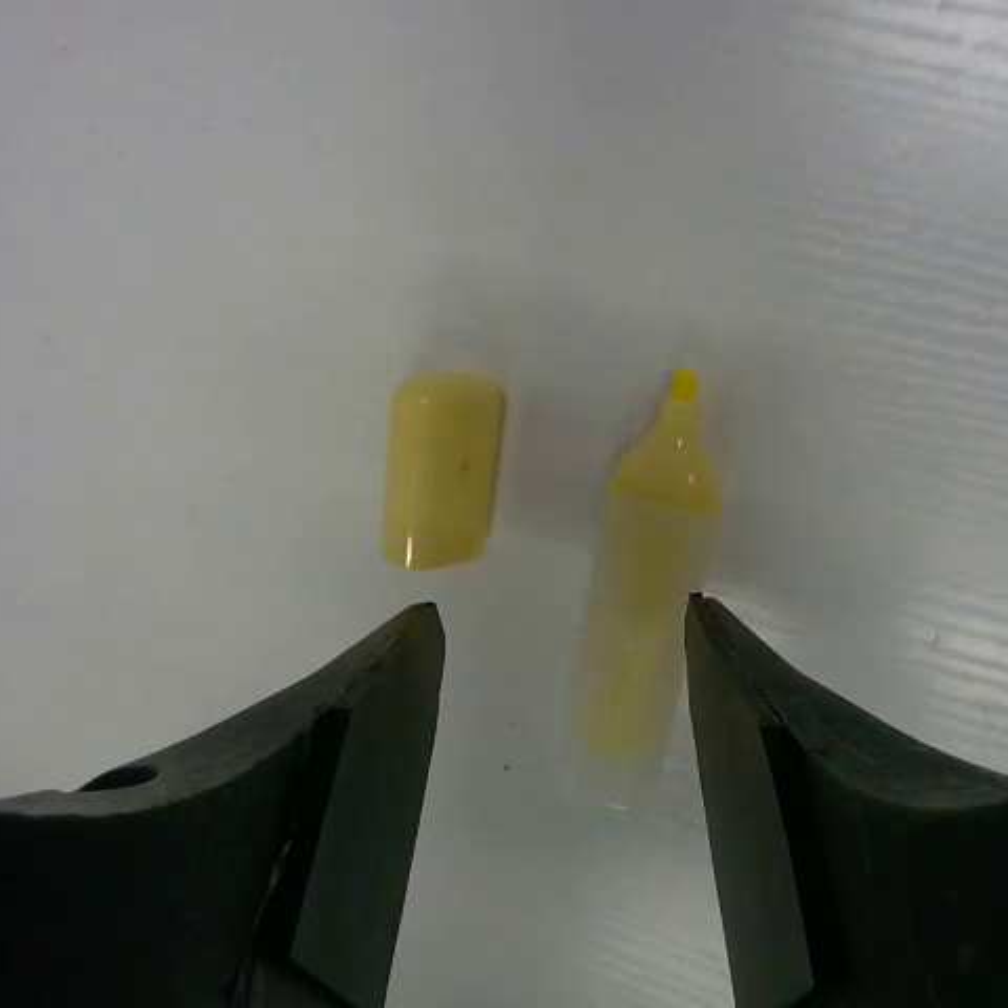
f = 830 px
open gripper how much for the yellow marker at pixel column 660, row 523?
Edge to edge, the yellow marker at pixel column 660, row 523 spans 2.2 cm.
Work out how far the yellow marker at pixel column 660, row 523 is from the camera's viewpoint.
In this image, the depth of the yellow marker at pixel column 660, row 523 is roughly 16.8 cm.
